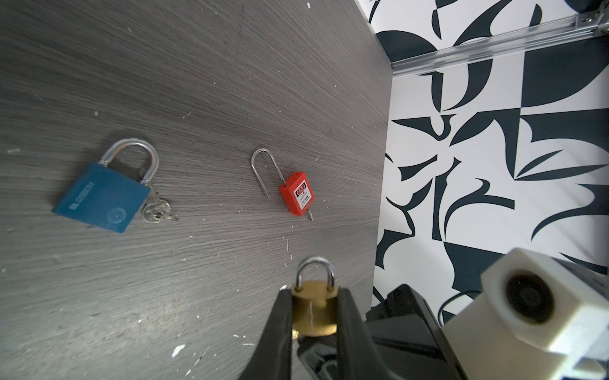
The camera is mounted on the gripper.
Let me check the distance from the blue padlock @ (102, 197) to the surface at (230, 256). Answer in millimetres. 126 mm
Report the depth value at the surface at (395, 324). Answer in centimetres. Estimated at 12.3 cm.
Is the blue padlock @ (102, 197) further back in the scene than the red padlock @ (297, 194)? No
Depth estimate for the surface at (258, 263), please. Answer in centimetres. 26.7 cm from the camera.
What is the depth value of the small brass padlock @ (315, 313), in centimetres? I'd estimate 7.8 cm.
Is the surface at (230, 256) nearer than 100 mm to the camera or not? No
